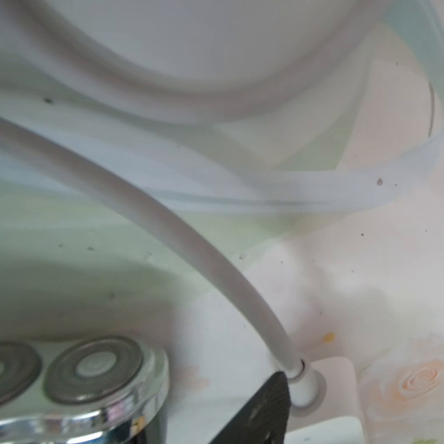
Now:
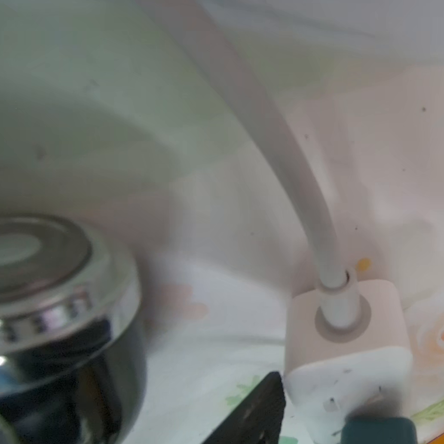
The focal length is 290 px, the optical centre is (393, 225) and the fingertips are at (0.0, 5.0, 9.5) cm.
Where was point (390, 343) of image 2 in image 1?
[341, 414]
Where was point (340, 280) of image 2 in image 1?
[296, 371]
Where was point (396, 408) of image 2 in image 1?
out of view
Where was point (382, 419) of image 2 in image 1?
out of view
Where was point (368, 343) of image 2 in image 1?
[324, 415]
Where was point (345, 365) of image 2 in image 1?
[305, 435]
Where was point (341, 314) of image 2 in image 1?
[300, 395]
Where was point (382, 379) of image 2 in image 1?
[339, 441]
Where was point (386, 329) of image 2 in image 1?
[339, 401]
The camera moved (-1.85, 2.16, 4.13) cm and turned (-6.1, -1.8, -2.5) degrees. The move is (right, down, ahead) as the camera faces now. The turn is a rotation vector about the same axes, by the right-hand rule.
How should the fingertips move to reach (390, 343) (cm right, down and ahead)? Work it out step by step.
Match in image 1: (341, 414)
Lens distortion: small
Corrected for the turn = (341, 414) rotated by (6.1, 1.8, 2.5) degrees = (346, 370)
Parallax in x = 346 − 390 = -44 px
Pixels from centre = 346 − 393 = -47 px
Depth = (focal length × move right − pixels from centre × move ahead) / parallax = (290 × (-1.85) − (-47) × 4.13) / (-44) = (-536.5 − (-194.11)) / (-44) = -342.39 / (-44) = 7.8 cm
Right of the camera ≈ -0.1 cm
Down from the camera ≈ 3.0 cm
Offset = (right, down, depth) − fingertips = (-0.1, 3.0, 7.8) − (0.0, 5.0, 9.5) = (-0.1, -2.0, -1.7) cm
Would the fingertips close on that exact spot? no
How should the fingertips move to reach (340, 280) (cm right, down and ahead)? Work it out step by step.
Match in image 1: (296, 371)
Lens distortion: small, but non-square pixels can throw off triangulation
Depth by eye ≈ 8.1 cm
Right of the camera = (x − centre x) × depth / focal length = (340 − 393) × 8.1 / 290 = -1.5 cm
Down from the camera = (y − centre y) × depth / focal length = (280 − 225) × 8.1 / 290 = 1.5 cm
Offset = (right, down, depth) − fingertips = (-1.5, 1.5, 8.1) − (0.0, 5.0, 9.5) = (-1.5, -3.5, -1.4) cm
Would the fingertips close on that exact spot? no
